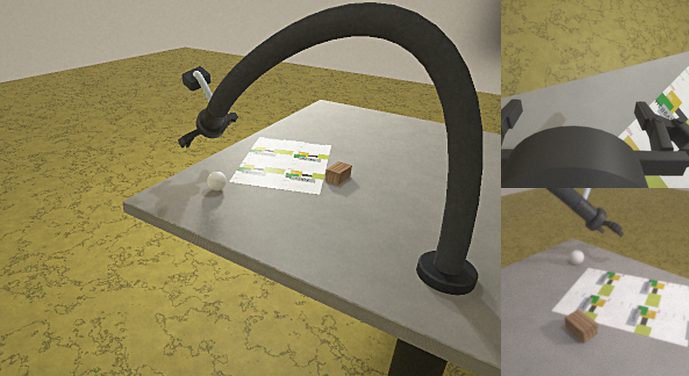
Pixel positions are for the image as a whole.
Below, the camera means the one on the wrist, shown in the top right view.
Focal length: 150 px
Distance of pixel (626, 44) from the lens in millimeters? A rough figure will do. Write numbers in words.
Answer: One thousand two hundred thirty-six millimetres.
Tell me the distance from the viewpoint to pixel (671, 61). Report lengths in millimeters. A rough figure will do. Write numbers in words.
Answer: Two hundred ninety-six millimetres.
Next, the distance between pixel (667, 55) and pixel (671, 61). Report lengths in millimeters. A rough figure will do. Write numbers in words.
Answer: One thousand one hundred ninety-eight millimetres.
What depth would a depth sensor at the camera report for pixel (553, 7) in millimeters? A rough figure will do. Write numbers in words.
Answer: One thousand ninety-eight millimetres.
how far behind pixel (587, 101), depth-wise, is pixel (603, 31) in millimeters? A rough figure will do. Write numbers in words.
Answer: Nine hundred sixty-seven millimetres.
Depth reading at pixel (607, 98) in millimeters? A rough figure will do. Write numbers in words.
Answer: Two hundred thirty-eight millimetres.
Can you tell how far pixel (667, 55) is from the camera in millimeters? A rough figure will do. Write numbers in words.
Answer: One thousand three hundred forty-nine millimetres.
